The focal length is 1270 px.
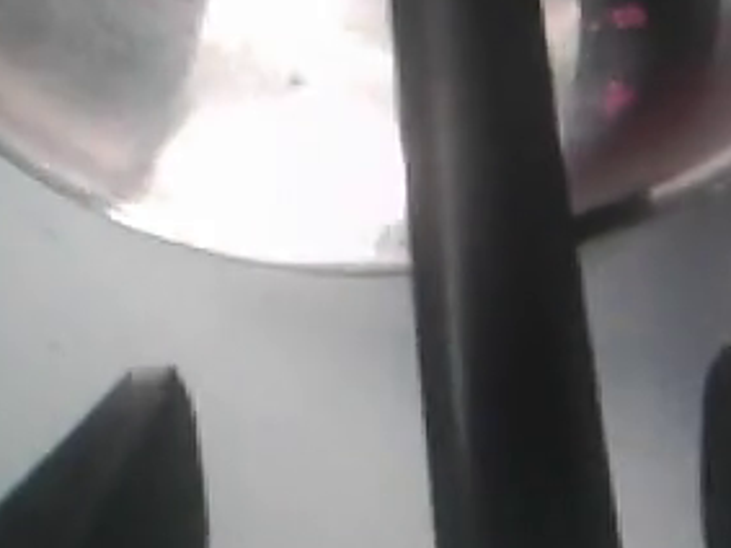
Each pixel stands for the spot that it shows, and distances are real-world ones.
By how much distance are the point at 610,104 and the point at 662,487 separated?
0.050 metres

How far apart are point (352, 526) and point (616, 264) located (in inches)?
2.59

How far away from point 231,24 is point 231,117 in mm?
13

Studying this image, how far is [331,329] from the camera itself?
0.606ft

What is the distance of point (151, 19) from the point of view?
187 mm

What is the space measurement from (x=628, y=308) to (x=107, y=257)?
96 millimetres

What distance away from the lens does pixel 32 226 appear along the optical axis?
0.223 m

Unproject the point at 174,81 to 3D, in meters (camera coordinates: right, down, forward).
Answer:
(-0.028, -0.028, 0.187)

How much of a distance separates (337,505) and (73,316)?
0.201 feet

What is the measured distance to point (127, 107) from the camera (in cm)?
19.3

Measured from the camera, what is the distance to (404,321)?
176mm

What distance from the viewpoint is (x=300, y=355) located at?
0.190m

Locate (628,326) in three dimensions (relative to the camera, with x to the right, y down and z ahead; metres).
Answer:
(0.032, 0.006, 0.154)

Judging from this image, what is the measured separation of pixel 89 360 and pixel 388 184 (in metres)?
0.088

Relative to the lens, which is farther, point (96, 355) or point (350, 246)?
point (96, 355)

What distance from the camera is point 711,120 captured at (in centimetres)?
13.1

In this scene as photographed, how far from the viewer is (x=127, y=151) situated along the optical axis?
19.3 cm

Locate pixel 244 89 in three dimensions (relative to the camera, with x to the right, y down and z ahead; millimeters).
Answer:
(-17, -26, 179)

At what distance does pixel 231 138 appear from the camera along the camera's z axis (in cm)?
18.0
